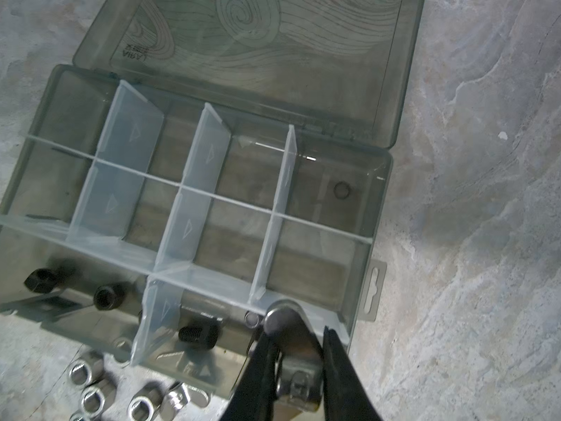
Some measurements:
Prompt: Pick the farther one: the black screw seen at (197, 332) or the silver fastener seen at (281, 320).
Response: The black screw, it's more distant.

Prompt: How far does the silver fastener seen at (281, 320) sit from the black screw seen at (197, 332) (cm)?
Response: roughly 16.1 cm

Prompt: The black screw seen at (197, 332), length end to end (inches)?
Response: 1.4 in.

